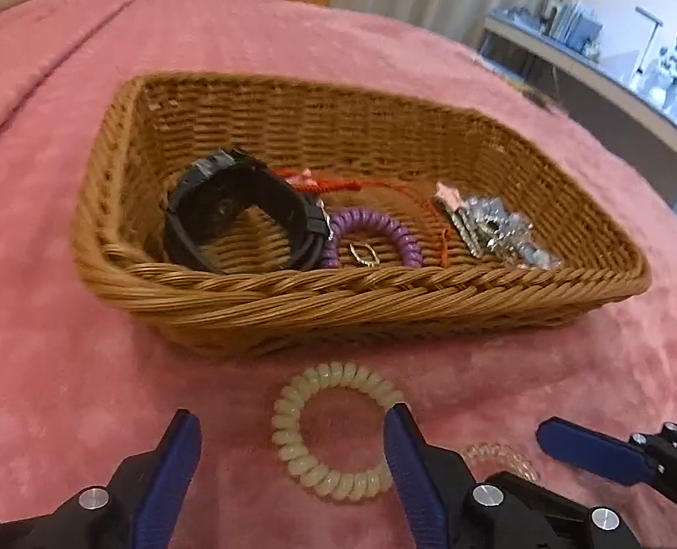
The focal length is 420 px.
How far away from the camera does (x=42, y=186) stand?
0.195 meters

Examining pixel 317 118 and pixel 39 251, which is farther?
pixel 317 118

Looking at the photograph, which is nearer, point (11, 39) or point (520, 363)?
point (520, 363)

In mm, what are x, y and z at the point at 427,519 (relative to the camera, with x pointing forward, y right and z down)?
(76, 20, 51)

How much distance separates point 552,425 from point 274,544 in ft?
0.415

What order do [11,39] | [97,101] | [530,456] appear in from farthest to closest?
[11,39], [97,101], [530,456]

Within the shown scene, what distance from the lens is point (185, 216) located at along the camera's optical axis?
154 mm

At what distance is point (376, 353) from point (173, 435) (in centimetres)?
9.9

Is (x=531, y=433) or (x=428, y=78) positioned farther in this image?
(x=428, y=78)

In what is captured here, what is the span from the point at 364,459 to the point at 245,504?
1.81 inches

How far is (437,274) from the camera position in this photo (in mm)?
128

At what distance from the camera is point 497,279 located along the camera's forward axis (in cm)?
13.9

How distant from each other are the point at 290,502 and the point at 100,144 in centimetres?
14.8

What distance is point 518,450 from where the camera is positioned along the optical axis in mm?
156

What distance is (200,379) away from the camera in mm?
143

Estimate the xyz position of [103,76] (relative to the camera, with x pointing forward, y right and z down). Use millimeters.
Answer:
(336, -227, -207)

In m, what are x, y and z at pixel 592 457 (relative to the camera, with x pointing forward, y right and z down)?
(0.144, 0.113, 0.075)

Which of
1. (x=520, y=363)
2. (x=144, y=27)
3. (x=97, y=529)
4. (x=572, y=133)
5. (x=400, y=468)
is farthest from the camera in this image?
(x=572, y=133)

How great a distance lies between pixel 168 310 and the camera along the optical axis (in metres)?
0.094

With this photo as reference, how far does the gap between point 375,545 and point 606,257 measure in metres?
0.217

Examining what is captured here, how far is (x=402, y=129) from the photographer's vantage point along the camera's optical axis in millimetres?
281

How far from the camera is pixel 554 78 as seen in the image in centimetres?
187.1

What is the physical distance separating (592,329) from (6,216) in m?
0.358
